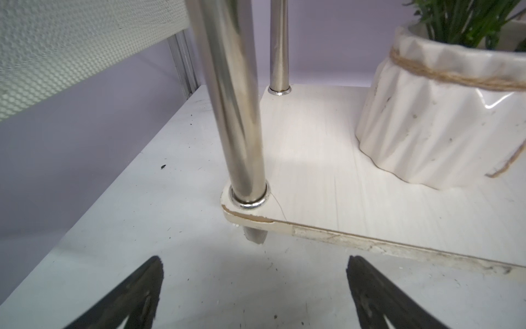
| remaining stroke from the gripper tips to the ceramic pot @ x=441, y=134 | 4.2 cm |
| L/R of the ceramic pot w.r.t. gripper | right |
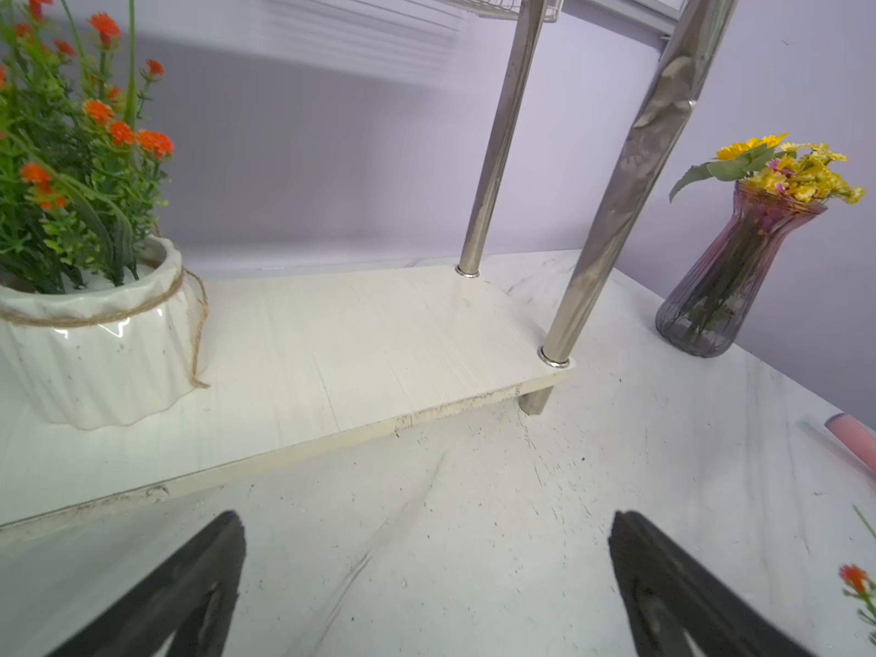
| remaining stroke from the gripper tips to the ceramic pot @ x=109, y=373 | 10.1 cm |
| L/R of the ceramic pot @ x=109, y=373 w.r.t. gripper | left |
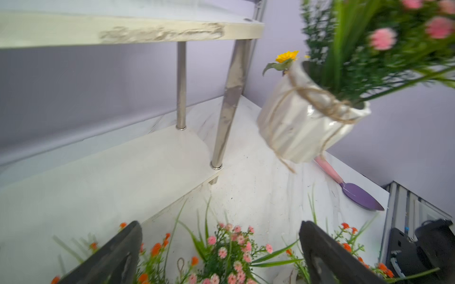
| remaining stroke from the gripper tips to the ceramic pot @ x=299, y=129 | 9.0 cm |
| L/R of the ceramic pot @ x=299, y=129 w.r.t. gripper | right |
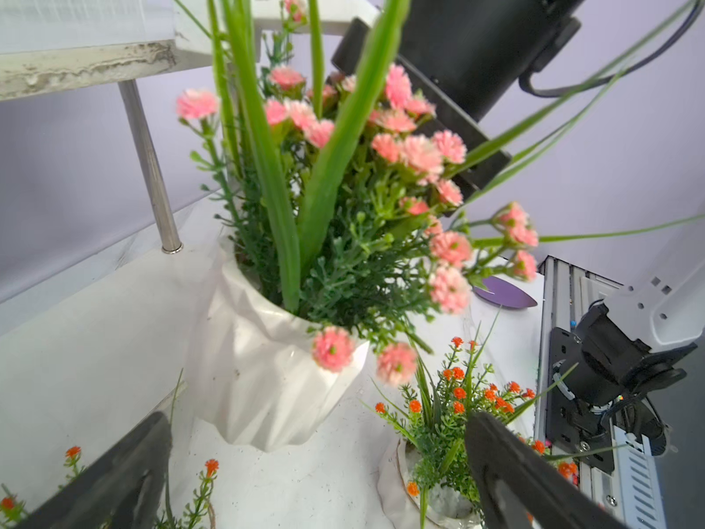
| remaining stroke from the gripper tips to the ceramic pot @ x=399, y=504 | 9.1 cm |
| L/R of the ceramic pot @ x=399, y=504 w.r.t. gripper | right |
